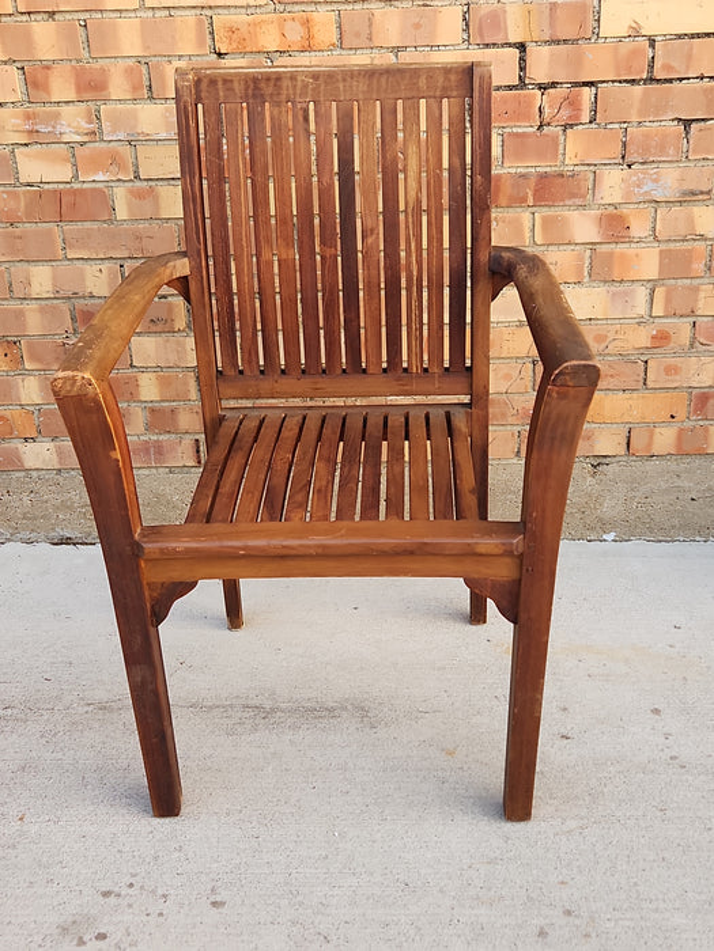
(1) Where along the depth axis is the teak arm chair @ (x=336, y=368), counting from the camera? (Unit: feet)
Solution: 7.0 feet
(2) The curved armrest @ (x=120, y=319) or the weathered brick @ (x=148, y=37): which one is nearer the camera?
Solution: The curved armrest
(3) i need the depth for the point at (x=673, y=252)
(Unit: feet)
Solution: 7.9 feet
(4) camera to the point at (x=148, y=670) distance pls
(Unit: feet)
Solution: 6.0 feet
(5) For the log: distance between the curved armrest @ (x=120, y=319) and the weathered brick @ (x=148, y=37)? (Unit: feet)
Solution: 2.4 feet
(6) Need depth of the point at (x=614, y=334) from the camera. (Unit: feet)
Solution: 8.0 feet
